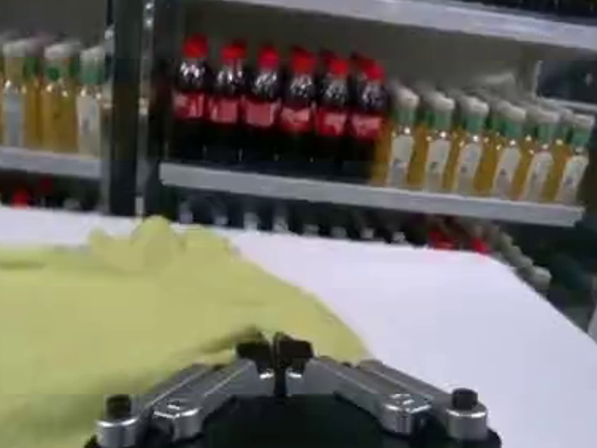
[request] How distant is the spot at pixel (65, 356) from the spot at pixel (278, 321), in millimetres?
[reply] 141 millimetres
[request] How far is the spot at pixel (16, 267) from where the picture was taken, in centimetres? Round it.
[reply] 40 centimetres
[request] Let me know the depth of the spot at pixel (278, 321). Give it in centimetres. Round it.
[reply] 37 centimetres
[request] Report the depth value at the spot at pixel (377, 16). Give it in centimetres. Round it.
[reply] 101 centimetres
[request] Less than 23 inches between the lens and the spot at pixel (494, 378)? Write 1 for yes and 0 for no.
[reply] 1
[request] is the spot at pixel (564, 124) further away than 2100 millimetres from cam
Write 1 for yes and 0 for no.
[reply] 0
